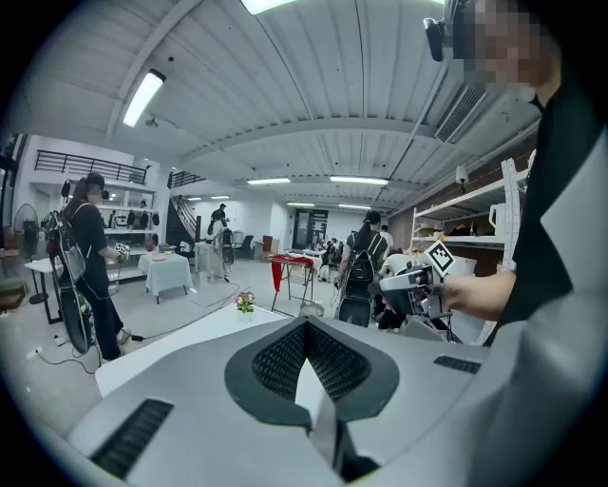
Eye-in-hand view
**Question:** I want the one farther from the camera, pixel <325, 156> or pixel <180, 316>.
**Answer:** pixel <325, 156>

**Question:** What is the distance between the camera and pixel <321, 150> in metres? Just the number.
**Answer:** 2.58

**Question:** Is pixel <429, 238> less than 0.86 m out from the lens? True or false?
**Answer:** False.

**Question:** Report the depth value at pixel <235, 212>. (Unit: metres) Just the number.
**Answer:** 4.99

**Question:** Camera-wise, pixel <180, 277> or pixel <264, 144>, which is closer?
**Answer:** pixel <180, 277>

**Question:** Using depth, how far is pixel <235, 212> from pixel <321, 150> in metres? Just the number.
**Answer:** 3.85

